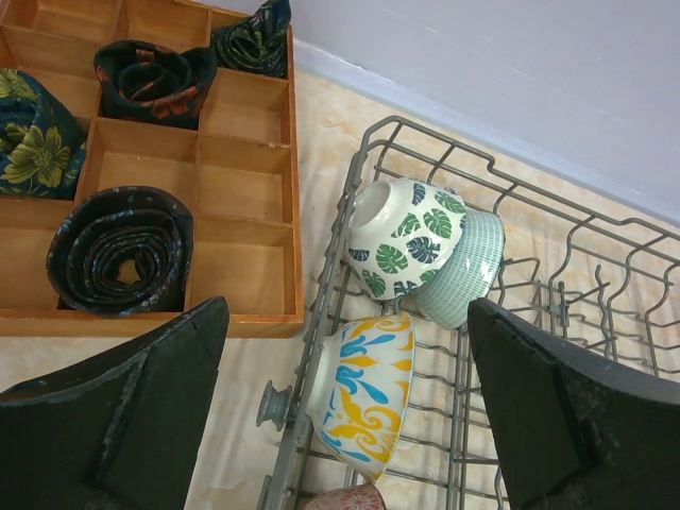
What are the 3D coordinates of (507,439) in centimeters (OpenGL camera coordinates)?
(4.4, -4.9, -11.1)

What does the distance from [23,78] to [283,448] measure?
326 millimetres

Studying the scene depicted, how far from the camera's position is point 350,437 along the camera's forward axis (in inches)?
9.93

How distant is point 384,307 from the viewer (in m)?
0.396

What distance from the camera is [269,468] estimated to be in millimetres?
318

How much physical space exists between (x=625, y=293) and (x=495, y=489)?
1.047 feet

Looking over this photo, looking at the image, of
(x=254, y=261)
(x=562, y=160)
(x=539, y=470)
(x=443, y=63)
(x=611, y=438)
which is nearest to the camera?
(x=611, y=438)

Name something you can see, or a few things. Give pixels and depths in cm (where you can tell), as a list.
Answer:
- orange-brown compartment tray (244, 213)
- yellow-and-blue bowl (367, 393): 25.0 cm
- leaf bowl (409, 234): 32.0 cm

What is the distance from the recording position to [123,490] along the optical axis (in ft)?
0.284

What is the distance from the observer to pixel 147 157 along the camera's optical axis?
387 millimetres

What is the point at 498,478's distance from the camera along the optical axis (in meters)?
0.368

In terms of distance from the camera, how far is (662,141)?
54.5 cm

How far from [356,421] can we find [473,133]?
1.483 feet

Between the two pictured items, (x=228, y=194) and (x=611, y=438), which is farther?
(x=228, y=194)

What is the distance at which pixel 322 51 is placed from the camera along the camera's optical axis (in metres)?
0.526

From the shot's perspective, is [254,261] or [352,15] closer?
[254,261]

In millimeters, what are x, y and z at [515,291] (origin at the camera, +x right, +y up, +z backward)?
(194, -41, -470)

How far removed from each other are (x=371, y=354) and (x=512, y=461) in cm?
15.7
